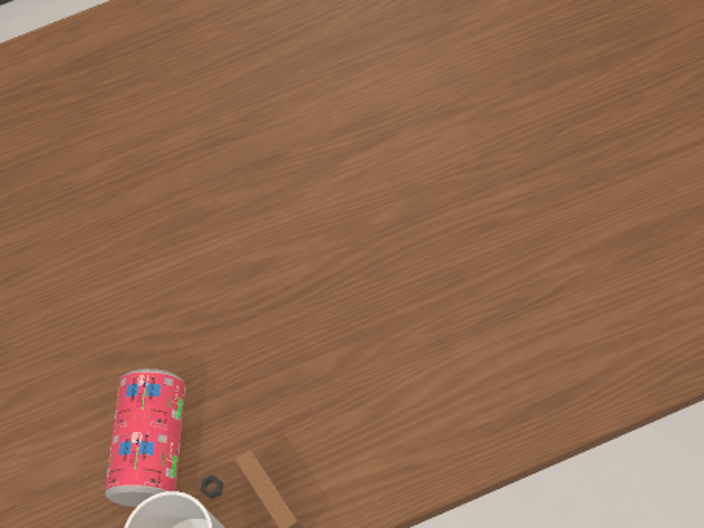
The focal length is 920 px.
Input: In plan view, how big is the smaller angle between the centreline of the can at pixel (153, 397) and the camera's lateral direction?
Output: 90 degrees
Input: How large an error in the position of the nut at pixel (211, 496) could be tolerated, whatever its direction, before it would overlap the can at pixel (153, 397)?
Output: 1 inch
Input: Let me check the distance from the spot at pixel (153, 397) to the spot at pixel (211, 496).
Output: 4 inches
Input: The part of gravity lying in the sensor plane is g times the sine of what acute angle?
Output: 29 degrees
